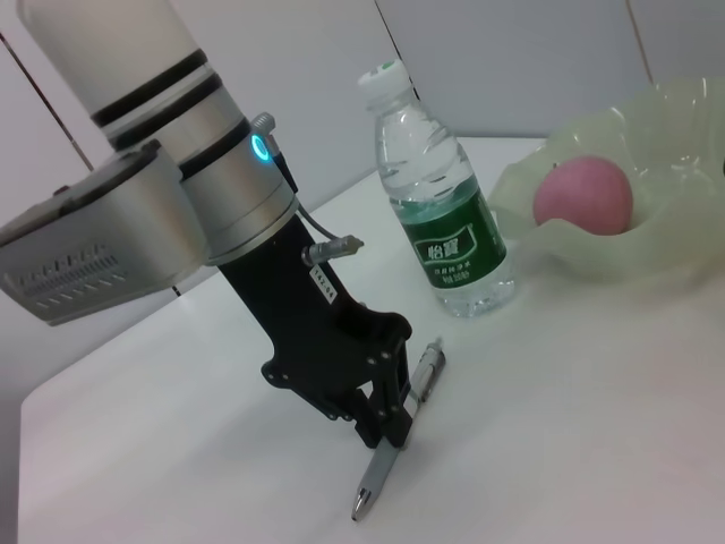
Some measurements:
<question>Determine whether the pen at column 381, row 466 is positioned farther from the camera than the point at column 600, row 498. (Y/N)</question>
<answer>Y</answer>
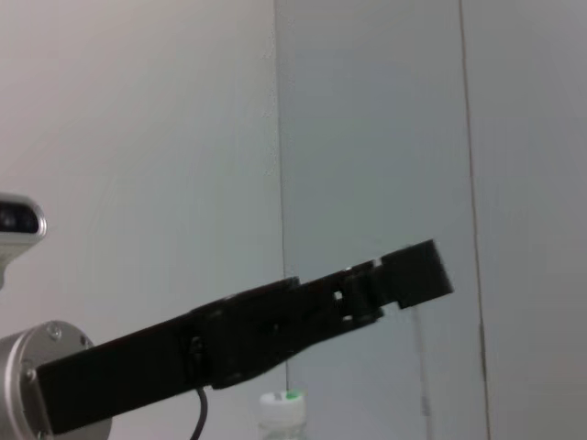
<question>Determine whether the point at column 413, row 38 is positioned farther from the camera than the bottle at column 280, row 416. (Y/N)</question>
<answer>Y</answer>
